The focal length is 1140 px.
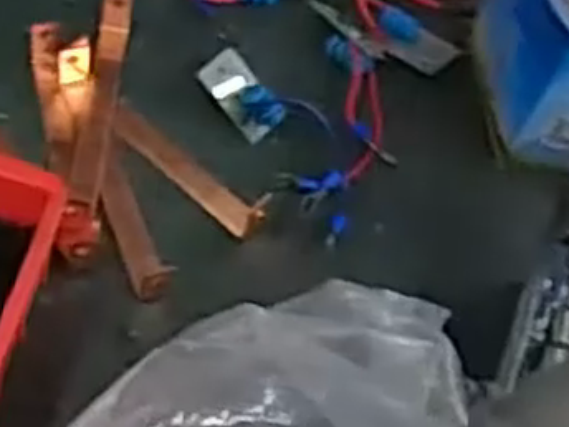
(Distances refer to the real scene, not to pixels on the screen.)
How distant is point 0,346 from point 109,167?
13.3 cm

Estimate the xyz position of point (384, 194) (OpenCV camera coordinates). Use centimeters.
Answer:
(4.8, -1.0, 58.0)

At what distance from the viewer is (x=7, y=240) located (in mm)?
514

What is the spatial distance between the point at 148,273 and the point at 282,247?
6.8 cm

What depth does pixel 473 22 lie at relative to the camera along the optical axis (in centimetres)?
63.2

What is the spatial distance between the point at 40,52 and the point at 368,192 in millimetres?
181

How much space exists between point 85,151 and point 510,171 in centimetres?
21.4

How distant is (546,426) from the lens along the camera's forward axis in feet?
1.07

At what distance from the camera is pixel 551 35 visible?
0.54 meters

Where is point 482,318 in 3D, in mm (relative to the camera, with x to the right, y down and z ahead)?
(88, 47, 541)

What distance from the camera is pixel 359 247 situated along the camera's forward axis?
559 millimetres

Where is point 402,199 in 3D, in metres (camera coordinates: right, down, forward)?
(0.057, -0.007, 0.582)

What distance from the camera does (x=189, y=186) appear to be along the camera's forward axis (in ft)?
1.85

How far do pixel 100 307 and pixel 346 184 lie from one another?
0.449 ft

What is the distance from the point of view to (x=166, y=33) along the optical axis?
0.61 m

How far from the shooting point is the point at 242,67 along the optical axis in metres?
0.59

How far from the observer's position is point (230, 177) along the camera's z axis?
0.57 metres
